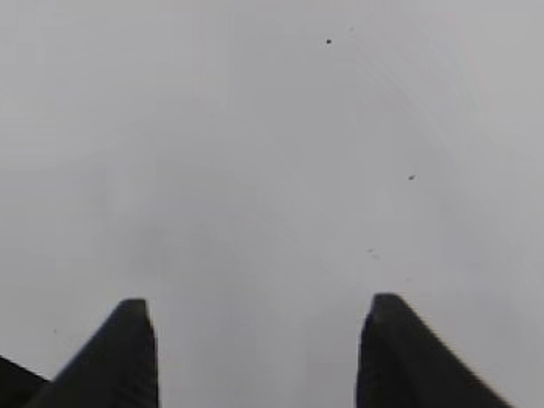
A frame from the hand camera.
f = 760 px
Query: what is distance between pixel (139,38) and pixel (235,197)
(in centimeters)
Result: 6.8 centimeters
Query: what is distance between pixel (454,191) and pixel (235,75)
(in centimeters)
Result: 9.1 centimeters
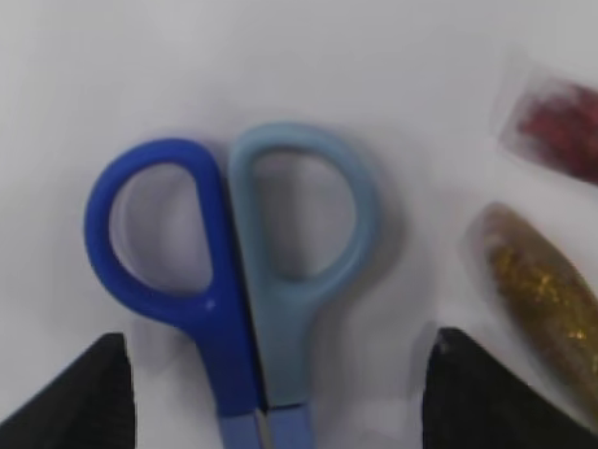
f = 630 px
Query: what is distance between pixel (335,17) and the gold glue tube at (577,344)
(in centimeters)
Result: 7.1 centimeters
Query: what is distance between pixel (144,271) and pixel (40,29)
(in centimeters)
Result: 4.8 centimeters
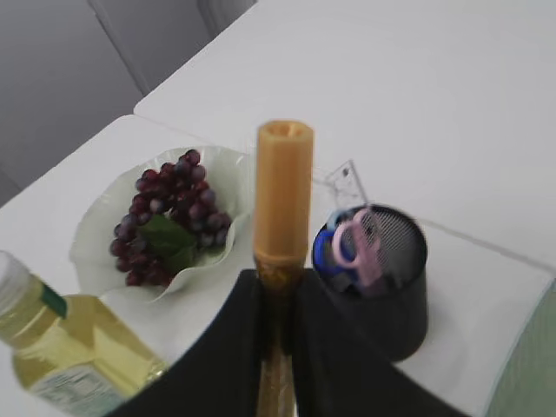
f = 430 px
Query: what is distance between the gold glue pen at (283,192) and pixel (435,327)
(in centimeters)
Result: 32.3 centimeters
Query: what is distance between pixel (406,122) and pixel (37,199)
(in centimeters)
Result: 55.9 centimeters
